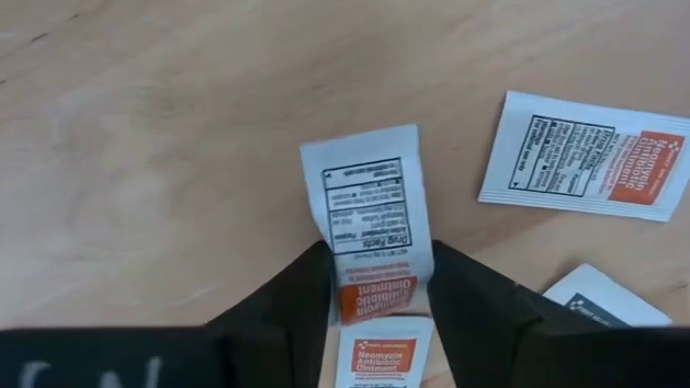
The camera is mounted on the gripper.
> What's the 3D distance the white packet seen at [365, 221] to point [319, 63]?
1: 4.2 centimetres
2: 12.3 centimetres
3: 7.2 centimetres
1
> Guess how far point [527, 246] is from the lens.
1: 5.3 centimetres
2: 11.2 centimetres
2
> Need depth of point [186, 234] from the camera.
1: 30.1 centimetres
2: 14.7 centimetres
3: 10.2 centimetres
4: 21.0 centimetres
3
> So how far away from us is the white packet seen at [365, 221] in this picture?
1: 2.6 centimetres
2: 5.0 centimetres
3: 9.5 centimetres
3
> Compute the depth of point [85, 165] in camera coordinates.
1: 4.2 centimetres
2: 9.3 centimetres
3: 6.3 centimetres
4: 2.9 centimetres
2
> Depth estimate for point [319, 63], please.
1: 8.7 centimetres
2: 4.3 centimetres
1
